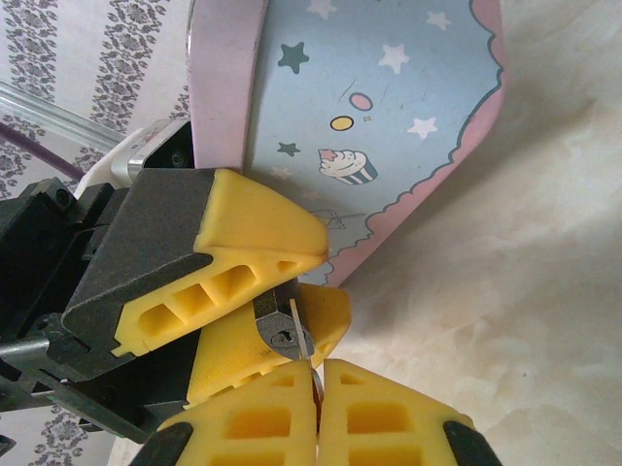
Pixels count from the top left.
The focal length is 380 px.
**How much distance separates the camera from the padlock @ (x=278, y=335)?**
11.4 cm

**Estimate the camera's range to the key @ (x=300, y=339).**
11.2 cm

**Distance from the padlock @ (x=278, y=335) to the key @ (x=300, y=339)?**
0.7 cm

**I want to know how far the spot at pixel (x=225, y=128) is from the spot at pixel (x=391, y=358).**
12.5 cm

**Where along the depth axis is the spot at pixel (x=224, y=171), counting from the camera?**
11.5 cm

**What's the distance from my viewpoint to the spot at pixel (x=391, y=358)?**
17.4 cm

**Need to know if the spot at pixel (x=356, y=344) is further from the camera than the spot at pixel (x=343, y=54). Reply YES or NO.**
YES

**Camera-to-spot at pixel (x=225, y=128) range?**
10.4 cm

